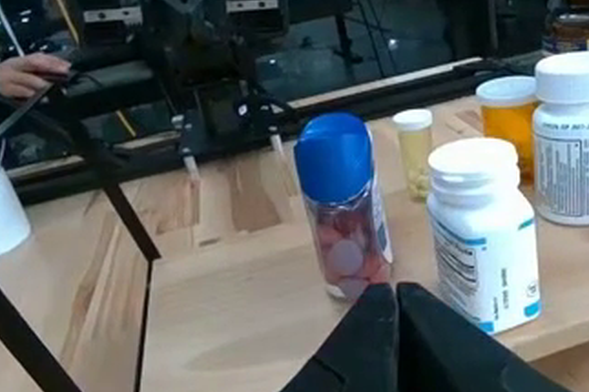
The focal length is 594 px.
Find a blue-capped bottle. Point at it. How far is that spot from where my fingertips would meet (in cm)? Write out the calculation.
Where the fingertips would meet: pixel (403, 305), depth: about 10.9 cm
Blue-capped bottle: pixel (338, 206), depth: about 29.2 cm
Ahead = object depth - fingertip depth = 29.2 - 10.9 = 18.3 cm
Right of the fingertips: about -1.4 cm
Down from the fingertips: about -1.8 cm
Straight-line distance = sqrt(ahead^2 + right^2 + down^2) = sqrt(18.3^2 + (-1.4)^2 + (-1.8)^2) = 18.4 cm
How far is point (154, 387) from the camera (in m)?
0.296
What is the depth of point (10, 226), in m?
0.600
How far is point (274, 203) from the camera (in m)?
0.580
